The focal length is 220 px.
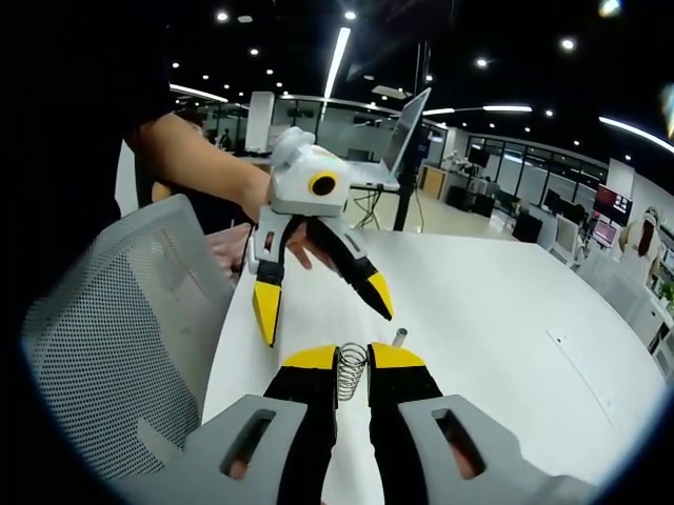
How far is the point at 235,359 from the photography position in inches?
8.55

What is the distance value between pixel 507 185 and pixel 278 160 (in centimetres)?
642.6

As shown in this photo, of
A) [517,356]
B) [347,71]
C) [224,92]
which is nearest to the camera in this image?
[517,356]

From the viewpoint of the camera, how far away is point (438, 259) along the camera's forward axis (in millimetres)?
525

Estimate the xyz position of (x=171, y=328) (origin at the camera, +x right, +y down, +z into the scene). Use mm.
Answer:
(-195, 89, 181)

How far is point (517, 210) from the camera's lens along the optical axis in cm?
405.1

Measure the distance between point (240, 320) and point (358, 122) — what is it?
6083 mm

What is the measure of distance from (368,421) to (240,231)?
851 millimetres

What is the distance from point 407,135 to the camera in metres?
0.438

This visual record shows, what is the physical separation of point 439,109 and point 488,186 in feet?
8.137

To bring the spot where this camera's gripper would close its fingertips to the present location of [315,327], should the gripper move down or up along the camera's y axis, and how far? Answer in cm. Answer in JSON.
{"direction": "down", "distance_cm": 4.5}

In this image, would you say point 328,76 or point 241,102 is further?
point 241,102

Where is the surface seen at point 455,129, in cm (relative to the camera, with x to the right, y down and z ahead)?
(317.0, -345.2, 524.7)

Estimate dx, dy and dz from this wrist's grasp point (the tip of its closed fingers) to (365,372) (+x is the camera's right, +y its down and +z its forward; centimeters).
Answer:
(1.9, 8.3, 10.6)

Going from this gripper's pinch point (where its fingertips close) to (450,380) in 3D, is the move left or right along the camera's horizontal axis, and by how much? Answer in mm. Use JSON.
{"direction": "right", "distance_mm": 127}

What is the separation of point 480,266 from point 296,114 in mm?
6185

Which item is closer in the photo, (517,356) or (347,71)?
(517,356)

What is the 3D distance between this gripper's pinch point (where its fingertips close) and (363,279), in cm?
10.1

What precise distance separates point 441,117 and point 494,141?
5.531 feet

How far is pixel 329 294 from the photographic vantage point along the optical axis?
35.8 centimetres

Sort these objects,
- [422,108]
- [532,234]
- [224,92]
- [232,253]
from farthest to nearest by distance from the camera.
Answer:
[224,92], [532,234], [232,253], [422,108]

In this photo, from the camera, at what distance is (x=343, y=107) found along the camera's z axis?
5108 mm

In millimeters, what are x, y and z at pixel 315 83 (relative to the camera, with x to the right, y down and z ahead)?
(-780, -4252, 4560)

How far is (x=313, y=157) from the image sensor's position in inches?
7.42

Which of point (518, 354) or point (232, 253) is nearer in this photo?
point (518, 354)

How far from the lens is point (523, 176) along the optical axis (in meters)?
4.158

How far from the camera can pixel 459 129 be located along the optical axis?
5.227 m
